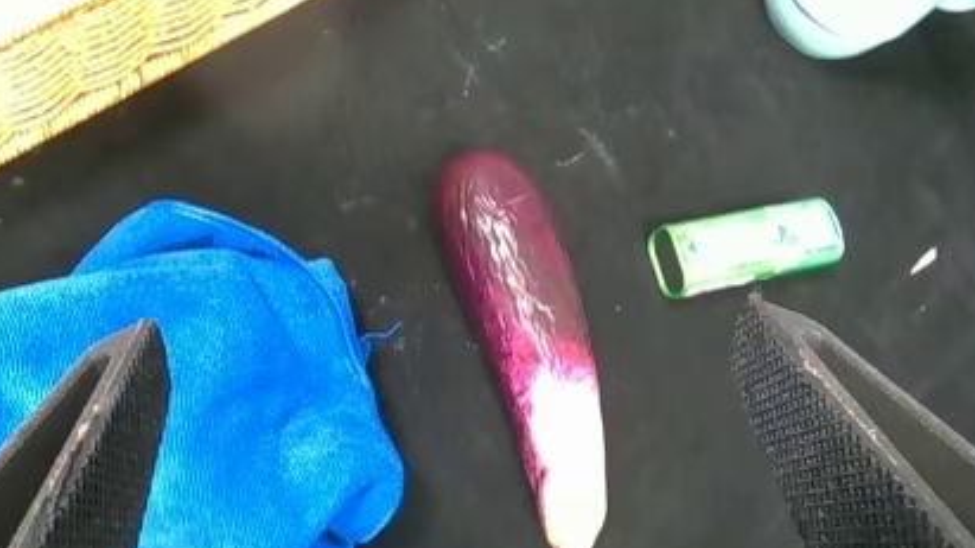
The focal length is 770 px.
1. The blue cloth located at column 278, row 468 sits toward which compass direction, east or west, if this photo was taken with the camera level and looking south?
A. east B. west
A
2. Pushing it toward the image centre, which direction does the blue cloth located at column 278, row 468 go: left or right?
A. left B. right
B
